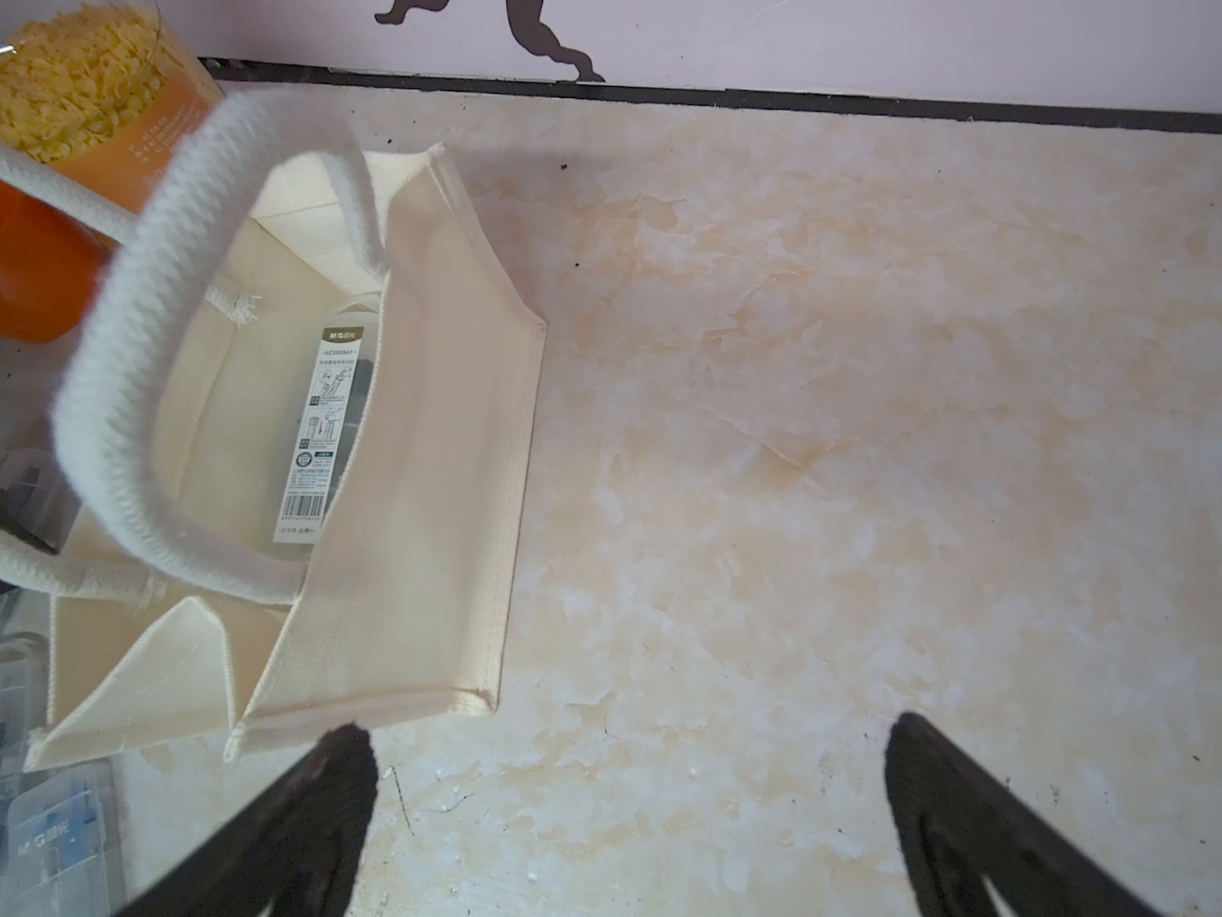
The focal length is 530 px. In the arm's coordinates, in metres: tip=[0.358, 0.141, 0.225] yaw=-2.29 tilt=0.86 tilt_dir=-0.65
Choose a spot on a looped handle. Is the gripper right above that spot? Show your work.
Looped handle: at (141, 366)
Going straight down, the gripper lands at: (666, 712)
Offset right in the image ≈ -0.081 m
Offset up in the image ≈ 0.057 m
Image right, in the arm's axes = (cos(yaw), sin(yaw)) = (cos(-2.29), sin(-2.29)) = (-0.659, -0.752)
Image up, in the arm's axes = (-sin(yaw), cos(yaw)) = (0.752, -0.659)
Move = offset right × image right + offset up × image up = -0.081 × (-0.659, -0.752) + 0.057 × (0.752, -0.659) = (0.096, 0.023) m
Target = tip + move = (0.358, 0.141) + (0.096, 0.023) = (0.454, 0.164) m
Distance to move = √(0.096² + 0.023²) = 0.099 m
Lined up (within 0.02 m)? 0.099 ≥ 0.02, so no
